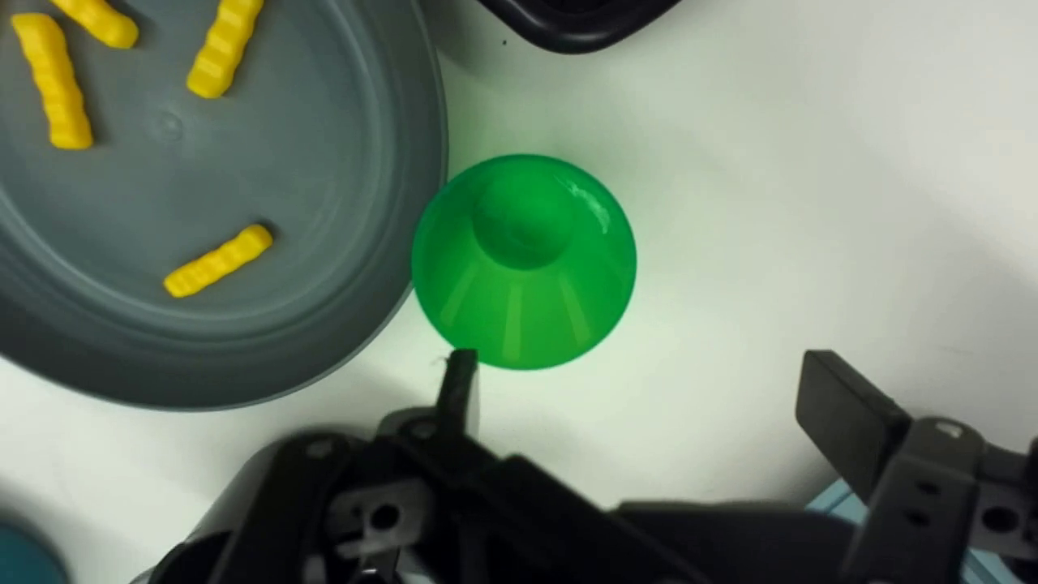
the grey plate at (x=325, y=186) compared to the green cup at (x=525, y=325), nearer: the green cup
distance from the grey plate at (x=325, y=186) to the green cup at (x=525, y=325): 116 mm
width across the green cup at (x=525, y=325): 82 mm
